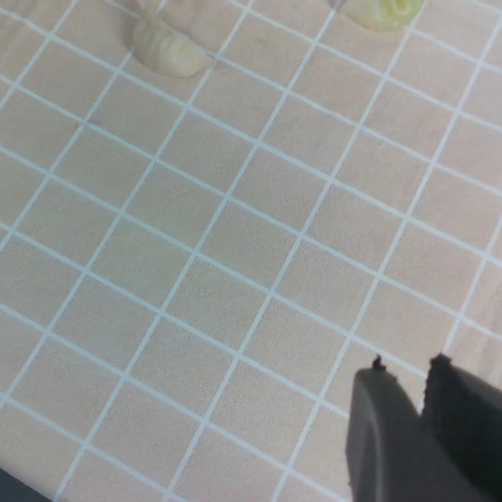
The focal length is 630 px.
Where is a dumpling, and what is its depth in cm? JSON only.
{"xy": [169, 53], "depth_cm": 38.6}
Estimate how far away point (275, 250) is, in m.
0.364
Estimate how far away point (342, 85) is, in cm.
39.7
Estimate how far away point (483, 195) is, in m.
0.377
